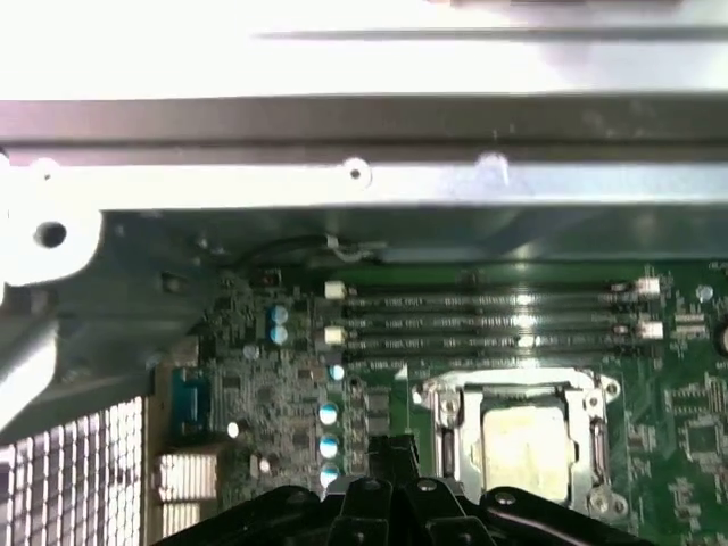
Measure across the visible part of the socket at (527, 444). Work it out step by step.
Physical span ≈ 8.4 cm
Edges: (435, 448), (608, 442)
Span in the image = √((608 − 435)² + (448 − 442)²) = 173 px
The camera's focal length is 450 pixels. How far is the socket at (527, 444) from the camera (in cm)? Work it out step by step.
Depth = focal length × physical span ÷ span in the image = 450 × 8.4 ÷ 173 = 21.8 cm
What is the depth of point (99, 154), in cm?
7.3
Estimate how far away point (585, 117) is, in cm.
7.5
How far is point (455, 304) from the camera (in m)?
0.224
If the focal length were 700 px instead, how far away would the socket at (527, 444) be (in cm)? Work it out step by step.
Depth = focal length × physical span ÷ span in the image = 700 × 8.4 ÷ 173 = 34.0 cm
